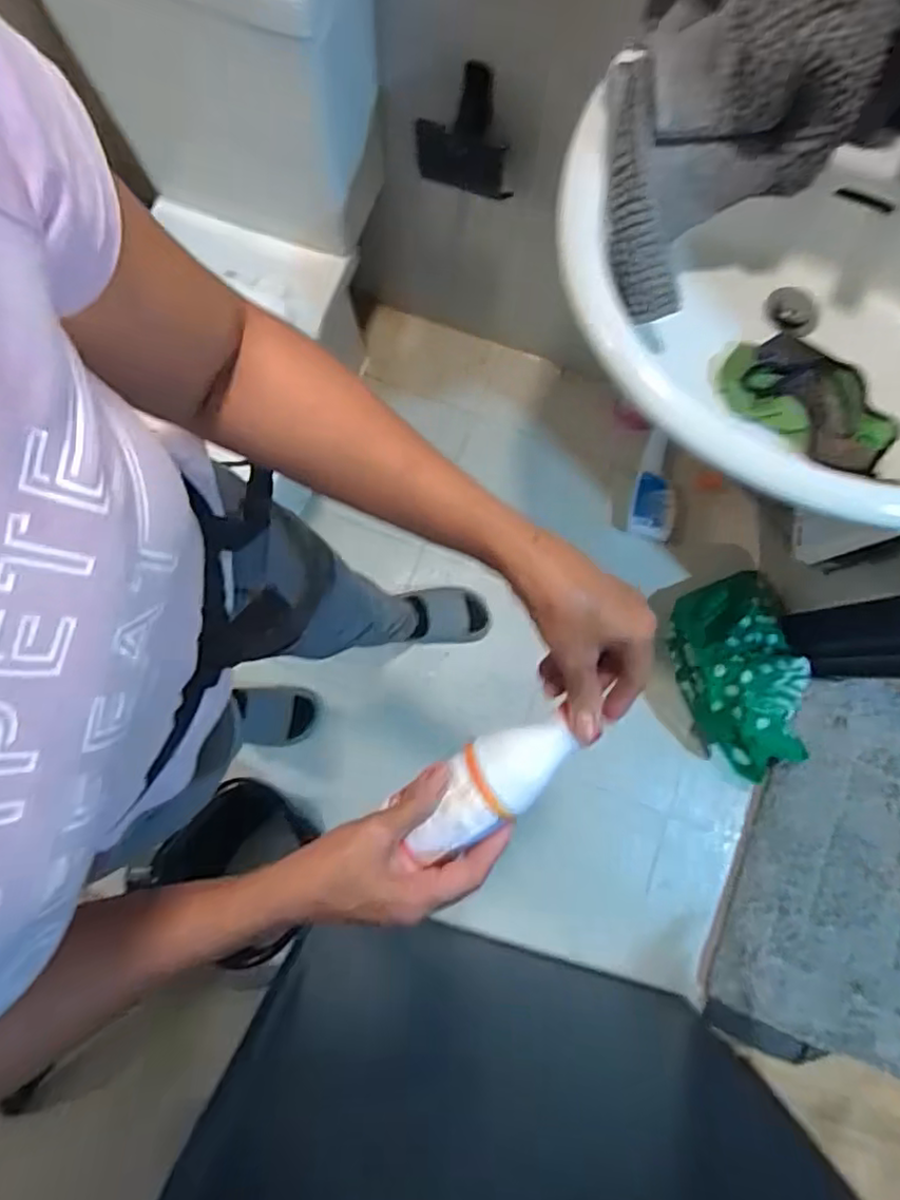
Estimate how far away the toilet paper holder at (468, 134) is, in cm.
86.1
